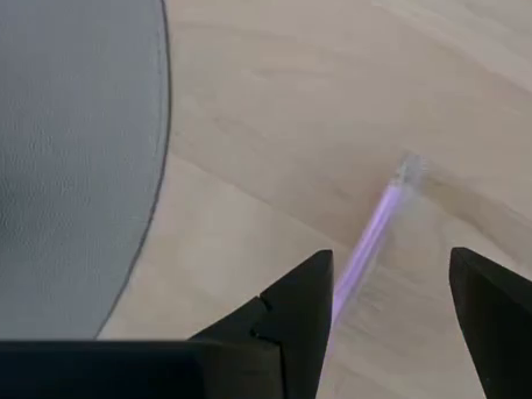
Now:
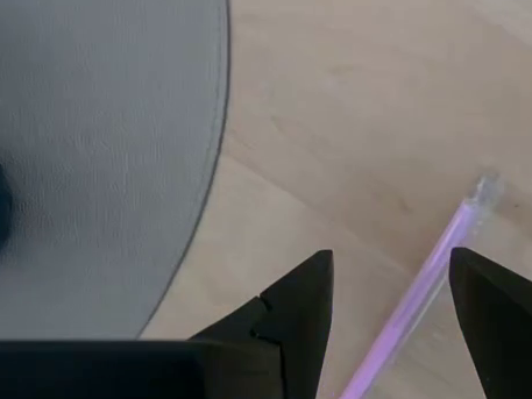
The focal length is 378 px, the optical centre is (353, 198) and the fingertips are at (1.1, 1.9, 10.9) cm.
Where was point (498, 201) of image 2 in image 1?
[420, 181]
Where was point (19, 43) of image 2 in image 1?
out of view
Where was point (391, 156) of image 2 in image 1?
[324, 146]
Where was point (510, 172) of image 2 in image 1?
[428, 155]
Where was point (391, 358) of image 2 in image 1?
[336, 325]
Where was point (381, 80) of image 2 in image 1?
[308, 79]
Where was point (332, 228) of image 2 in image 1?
[279, 217]
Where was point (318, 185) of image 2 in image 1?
[261, 177]
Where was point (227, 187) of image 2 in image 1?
[177, 185]
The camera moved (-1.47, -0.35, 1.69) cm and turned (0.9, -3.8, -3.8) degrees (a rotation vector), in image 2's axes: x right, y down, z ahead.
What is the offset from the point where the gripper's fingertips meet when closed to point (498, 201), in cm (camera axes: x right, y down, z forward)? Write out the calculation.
Same point in image 1: (420, 181)
Lens distortion: small
Corrected for the turn = (420, 181) rotated by (-0.9, 3.8, 3.8) degrees = (447, 192)
Parallax in x = 447 - 498 = -51 px
Pixels from centre = 447 - 353 = 94 px
Depth = (focal length × move right - pixels from centre × move ahead) / parallax = (378 × (-1.47) - 94 × 1.69) / (-51) = (-555.66 - 158.86) / (-51) = -714.52 / (-51) = 14.0 cm
Right of the camera = (x - centre x) × depth / focal length = (498 - 353) × 14.0 / 378 = 5.4 cm
Down from the camera = (y - centre y) × depth / focal length = (201 - 198) × 14.0 / 378 = 0.1 cm
Offset = (right, down, depth) - fingertips = (5.4, 0.1, 14.0) - (1.1, 1.9, 10.9) = (4.3, -1.8, 3.1) cm
Would closing now pinch that exact spot? no
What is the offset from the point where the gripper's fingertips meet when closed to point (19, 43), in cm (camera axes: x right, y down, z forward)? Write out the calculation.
Same point in image 1: out of view, so can't triangulate
Depth ≈ 15.4 cm
Right of the camera ≈ -13.8 cm
Down from the camera ≈ -6.4 cm
Offset = (right, down, depth) - fingertips = (-13.8, -6.4, 15.4) - (1.1, 1.9, 10.9) = (-14.9, -8.3, 4.5) cm
Would closing now pinch that exact spot? no
